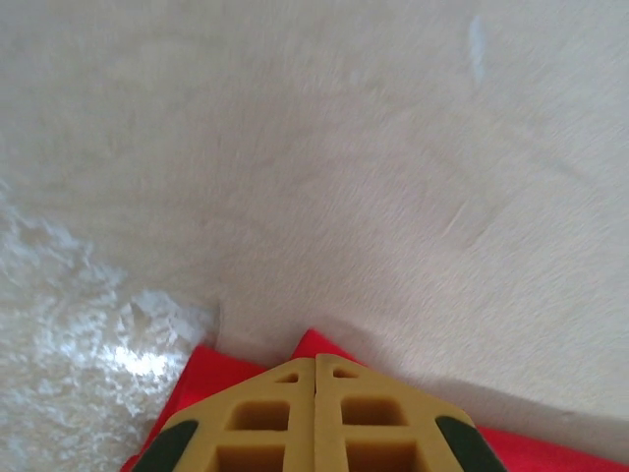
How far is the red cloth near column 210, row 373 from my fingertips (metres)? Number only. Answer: 0.027
